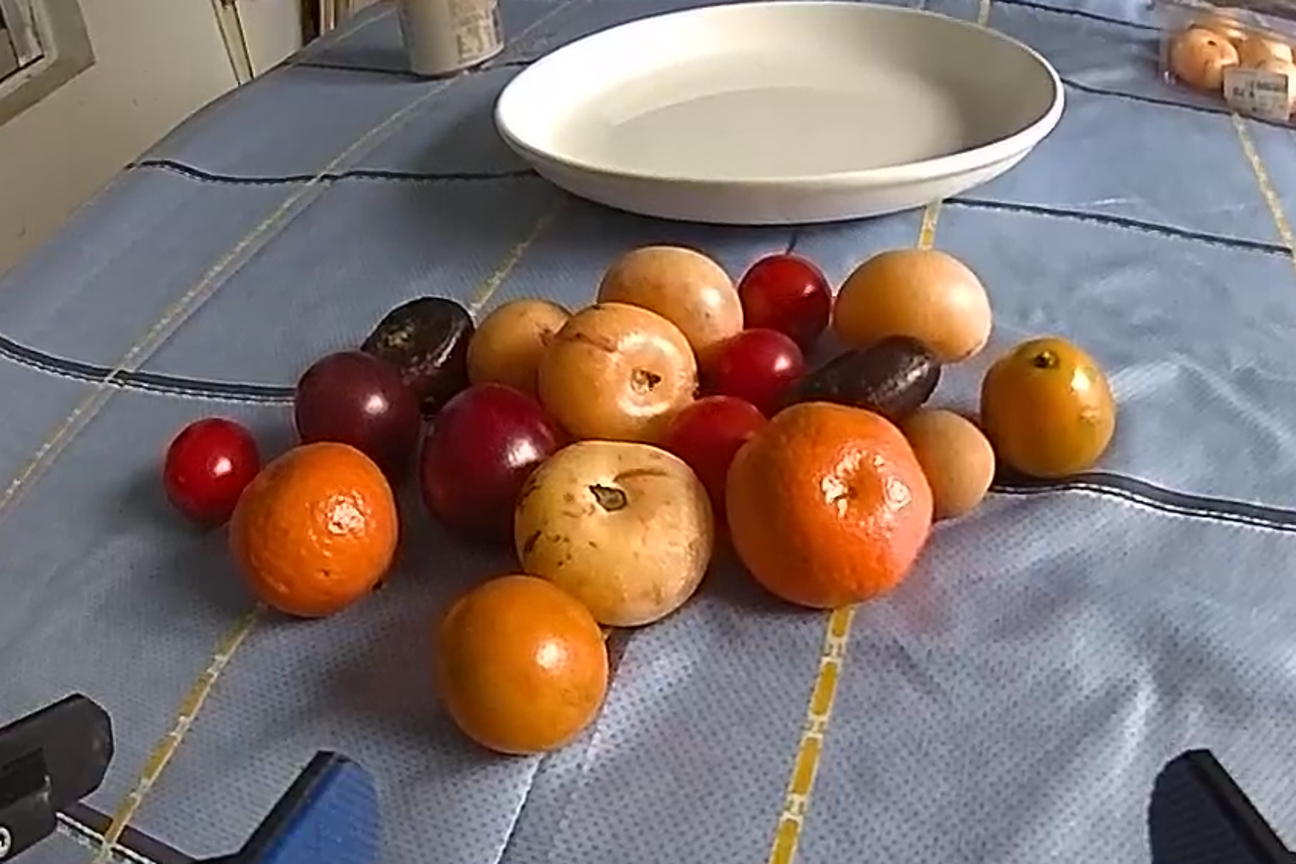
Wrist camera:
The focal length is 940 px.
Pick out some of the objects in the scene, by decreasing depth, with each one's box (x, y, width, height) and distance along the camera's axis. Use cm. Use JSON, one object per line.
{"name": "white oval plate", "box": [495, 2, 569, 224], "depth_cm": 43.9}
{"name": "red cherry tomato", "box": [739, 252, 93, 98], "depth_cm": 28.8}
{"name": "red cherry tomato", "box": [707, 327, 99, 88], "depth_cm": 26.6}
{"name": "red cherry tomato", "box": [163, 418, 98, 109], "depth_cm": 24.8}
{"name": "red cherry tomato", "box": [664, 395, 102, 119], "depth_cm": 24.2}

